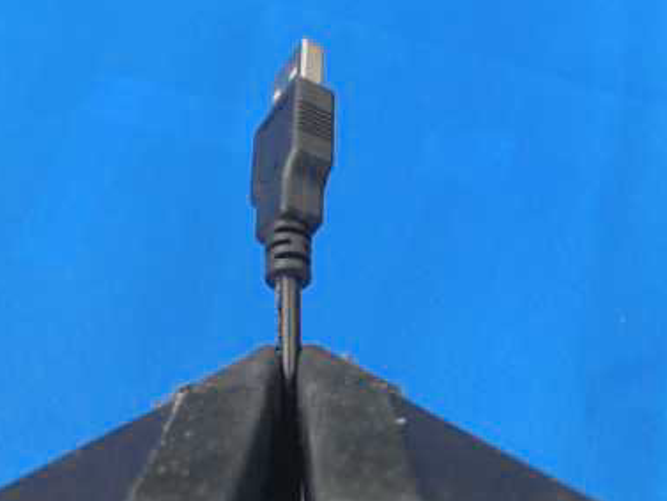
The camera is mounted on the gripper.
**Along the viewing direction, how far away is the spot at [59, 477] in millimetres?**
92 millimetres

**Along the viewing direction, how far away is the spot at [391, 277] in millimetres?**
307 millimetres

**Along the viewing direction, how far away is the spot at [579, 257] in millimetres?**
315 millimetres

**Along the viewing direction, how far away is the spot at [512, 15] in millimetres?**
364 millimetres

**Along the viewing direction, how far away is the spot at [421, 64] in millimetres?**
350 millimetres

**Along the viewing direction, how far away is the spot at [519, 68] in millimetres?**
352 millimetres

